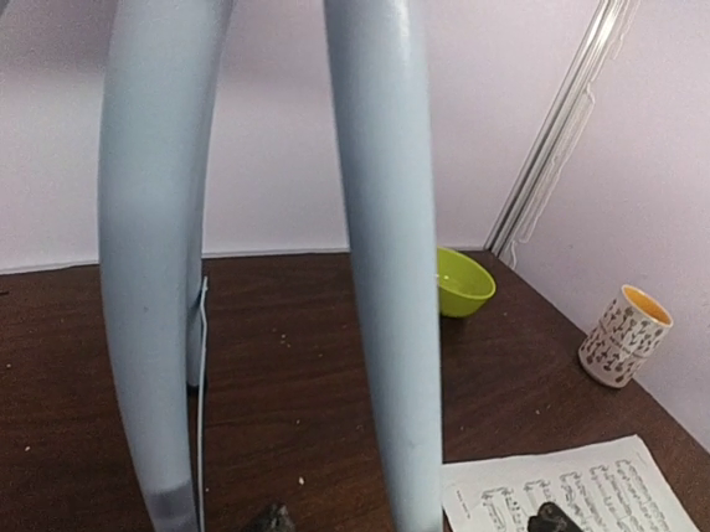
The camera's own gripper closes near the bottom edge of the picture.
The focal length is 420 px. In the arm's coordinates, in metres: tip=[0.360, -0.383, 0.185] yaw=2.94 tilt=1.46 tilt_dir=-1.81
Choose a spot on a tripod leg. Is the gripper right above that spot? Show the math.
Tripod leg: at (376, 50)
Going straight down, the gripper lands at: (412, 526)
Error right in the picture ≈ -0.038 m
Error up in the picture ≈ 0.002 m
Picture right, in the arm's axes = (cos(yaw), sin(yaw)) = (cos(2.94), sin(2.94)) = (-0.980, 0.200)
Picture up, in the arm's axes = (-sin(yaw), cos(yaw)) = (-0.200, -0.980)
Move = error right × picture right + error up × picture up = -0.038 × (-0.980, 0.200) + 0.002 × (-0.200, -0.980) = (0.037, -0.010) m
Target = tip + move = (0.360, -0.383) + (0.037, -0.010) = (0.397, -0.393) m
Length of the move = √(0.037² + (-0.010)²) = 0.038 m
Lined up (within 0.02 m)? 0.038 ≥ 0.02, so no
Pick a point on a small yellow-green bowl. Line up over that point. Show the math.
Small yellow-green bowl: at (456, 300)
Going straight down, the gripper lands at: (412, 526)
Error right in the picture ≈ 0.096 m
Error up in the picture ≈ 0.364 m
Picture right, in the arm's axes = (cos(yaw), sin(yaw)) = (cos(2.94), sin(2.94)) = (-0.980, 0.200)
Picture up, in the arm's axes = (-sin(yaw), cos(yaw)) = (-0.200, -0.980)
Move = error right × picture right + error up × picture up = 0.096 × (-0.980, 0.200) + 0.364 × (-0.200, -0.980) = (-0.167, -0.338) m
Target = tip + move = (0.360, -0.383) + (-0.167, -0.338) = (0.193, -0.721) m
Length of the move = √((-0.167)² + (-0.338)²) = 0.377 m
Lined up to begin with (within 0.02 m)? 0.377 ≥ 0.02, so no
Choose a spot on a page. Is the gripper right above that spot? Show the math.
Page: at (611, 486)
Going straight down, the gripper lands at: (412, 526)
Error right in the picture ≈ 0.278 m
Error up in the picture ≈ 0.173 m
Picture right, in the arm's axes = (cos(yaw), sin(yaw)) = (cos(2.94), sin(2.94)) = (-0.980, 0.200)
Picture up, in the arm's axes = (-sin(yaw), cos(yaw)) = (-0.200, -0.980)
Move = error right × picture right + error up × picture up = 0.278 × (-0.980, 0.200) + 0.173 × (-0.200, -0.980) = (-0.307, -0.114) m
Target = tip + move = (0.360, -0.383) + (-0.307, -0.114) = (0.053, -0.497) m
Length of the move = √((-0.307)² + (-0.114)²) = 0.327 m
Lined up (within 0.02 m)? 0.327 ≥ 0.02, so no
